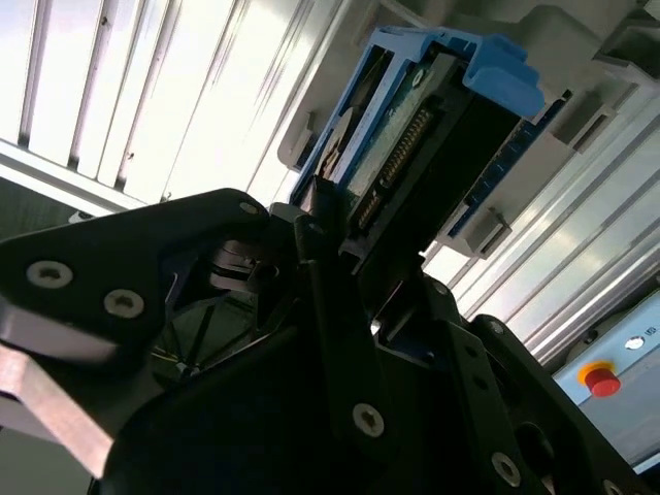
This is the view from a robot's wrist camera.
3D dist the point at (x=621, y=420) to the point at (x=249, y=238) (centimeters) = 55
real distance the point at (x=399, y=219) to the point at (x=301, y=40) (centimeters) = 23
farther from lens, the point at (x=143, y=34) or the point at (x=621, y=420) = point at (x=621, y=420)
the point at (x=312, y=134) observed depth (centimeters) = 32
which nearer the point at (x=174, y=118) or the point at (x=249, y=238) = point at (x=249, y=238)
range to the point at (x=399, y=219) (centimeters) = 11
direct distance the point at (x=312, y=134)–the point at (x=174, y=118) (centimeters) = 11
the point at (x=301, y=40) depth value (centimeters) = 29
